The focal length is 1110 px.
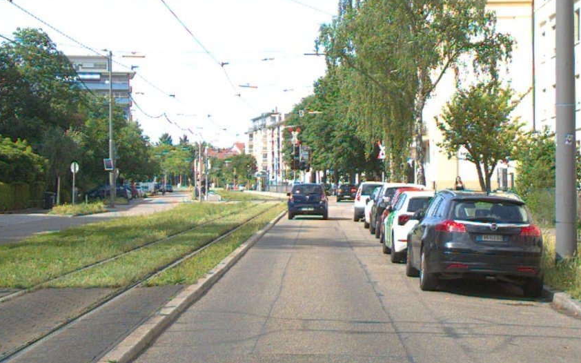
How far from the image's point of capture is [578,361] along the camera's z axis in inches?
397

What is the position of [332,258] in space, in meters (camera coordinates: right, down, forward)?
(0.83, 1.46, 22.13)

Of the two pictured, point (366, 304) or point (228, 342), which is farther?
point (366, 304)

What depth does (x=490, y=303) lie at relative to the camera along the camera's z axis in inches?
582

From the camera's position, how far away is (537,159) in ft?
133

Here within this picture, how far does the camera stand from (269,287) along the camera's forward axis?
16.2 m

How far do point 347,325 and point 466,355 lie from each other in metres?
2.08

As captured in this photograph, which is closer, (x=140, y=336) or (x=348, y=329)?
(x=140, y=336)

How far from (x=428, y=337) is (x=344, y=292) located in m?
4.40

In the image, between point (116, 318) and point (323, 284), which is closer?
point (116, 318)

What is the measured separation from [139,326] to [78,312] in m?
2.06

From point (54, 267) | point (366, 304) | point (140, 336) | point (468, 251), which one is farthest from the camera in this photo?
point (54, 267)

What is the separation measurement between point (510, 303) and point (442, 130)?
54.3 metres

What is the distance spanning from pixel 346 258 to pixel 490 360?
40.6 ft

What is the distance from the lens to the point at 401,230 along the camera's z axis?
22694 millimetres

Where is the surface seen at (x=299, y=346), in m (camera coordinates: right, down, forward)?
(0.09, 1.49, 10.58)

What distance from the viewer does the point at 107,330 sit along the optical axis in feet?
36.4

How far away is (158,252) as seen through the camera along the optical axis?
22.7m

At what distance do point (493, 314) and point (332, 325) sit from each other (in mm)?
2438

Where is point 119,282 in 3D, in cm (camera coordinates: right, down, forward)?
(-249, 141, 1632)

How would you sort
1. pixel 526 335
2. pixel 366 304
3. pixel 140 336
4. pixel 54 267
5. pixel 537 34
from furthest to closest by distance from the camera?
pixel 537 34, pixel 54 267, pixel 366 304, pixel 526 335, pixel 140 336

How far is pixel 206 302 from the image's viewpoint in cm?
1415

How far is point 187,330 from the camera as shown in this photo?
11.5 metres
